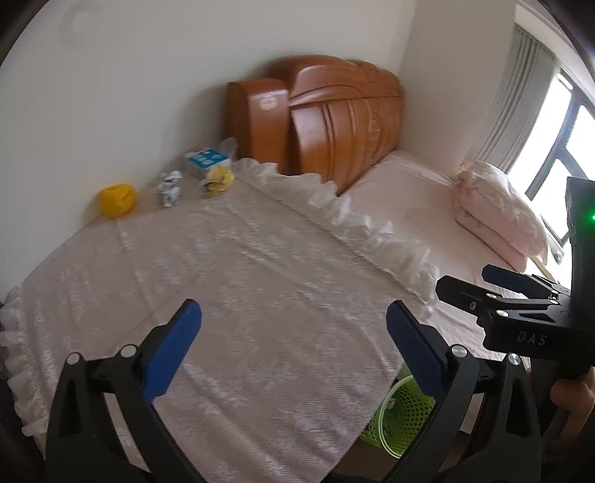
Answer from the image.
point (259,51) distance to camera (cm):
43.9
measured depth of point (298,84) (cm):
50.4
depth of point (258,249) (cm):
34.5
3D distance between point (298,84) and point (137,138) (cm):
41.8
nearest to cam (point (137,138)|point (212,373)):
point (212,373)
